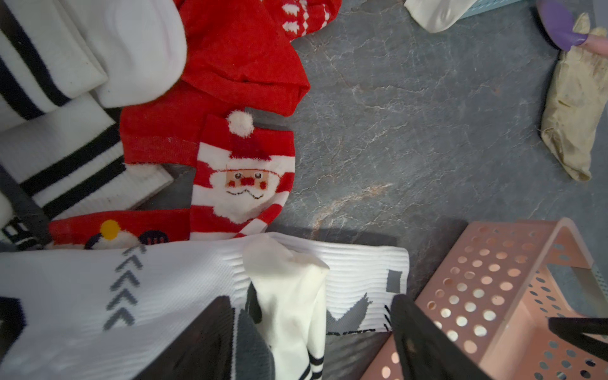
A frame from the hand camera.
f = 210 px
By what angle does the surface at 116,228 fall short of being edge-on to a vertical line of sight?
about 76 degrees

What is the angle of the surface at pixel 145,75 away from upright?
about 45 degrees

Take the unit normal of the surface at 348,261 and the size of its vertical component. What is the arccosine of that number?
about 5 degrees

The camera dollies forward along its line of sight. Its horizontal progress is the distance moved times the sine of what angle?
about 18 degrees

